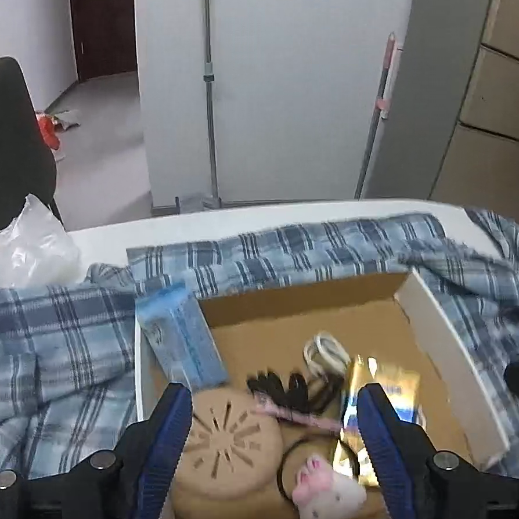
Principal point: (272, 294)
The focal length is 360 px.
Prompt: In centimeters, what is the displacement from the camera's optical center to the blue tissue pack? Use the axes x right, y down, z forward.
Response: -6.9, 1.2, 22.8

